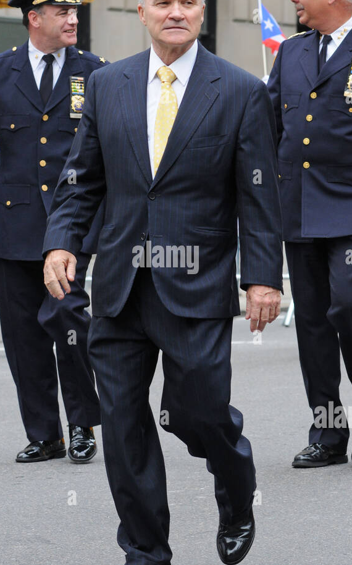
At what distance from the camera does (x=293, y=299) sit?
22.7 ft

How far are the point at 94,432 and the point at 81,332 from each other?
93 cm

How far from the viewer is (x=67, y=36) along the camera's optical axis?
6.79 m

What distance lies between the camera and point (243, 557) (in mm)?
4843

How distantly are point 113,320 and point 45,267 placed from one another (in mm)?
266

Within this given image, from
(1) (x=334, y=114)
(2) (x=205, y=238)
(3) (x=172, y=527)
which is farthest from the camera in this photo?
(1) (x=334, y=114)

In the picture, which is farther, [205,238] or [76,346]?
[76,346]

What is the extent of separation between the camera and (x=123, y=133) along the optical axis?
15.2 ft

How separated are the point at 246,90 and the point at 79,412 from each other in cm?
256

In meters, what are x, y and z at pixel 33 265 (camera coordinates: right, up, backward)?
(-0.63, 0.08, -6.83)

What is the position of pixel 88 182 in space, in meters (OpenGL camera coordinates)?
(-0.27, 0.31, -4.79)

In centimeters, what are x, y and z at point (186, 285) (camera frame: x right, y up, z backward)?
(3, -1, -459)

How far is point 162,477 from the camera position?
4.74m

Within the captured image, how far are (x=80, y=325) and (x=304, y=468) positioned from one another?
1.16 m

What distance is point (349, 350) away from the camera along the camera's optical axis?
259 inches

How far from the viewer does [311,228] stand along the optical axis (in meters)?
6.65

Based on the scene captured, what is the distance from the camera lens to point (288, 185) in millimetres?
6860

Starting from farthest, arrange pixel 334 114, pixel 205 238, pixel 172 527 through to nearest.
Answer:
pixel 334 114, pixel 172 527, pixel 205 238

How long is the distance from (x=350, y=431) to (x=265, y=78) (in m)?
4.10

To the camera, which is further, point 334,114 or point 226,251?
point 334,114

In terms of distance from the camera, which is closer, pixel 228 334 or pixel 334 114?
pixel 228 334

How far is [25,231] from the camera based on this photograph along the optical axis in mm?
6731

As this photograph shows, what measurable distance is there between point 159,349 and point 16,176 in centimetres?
226
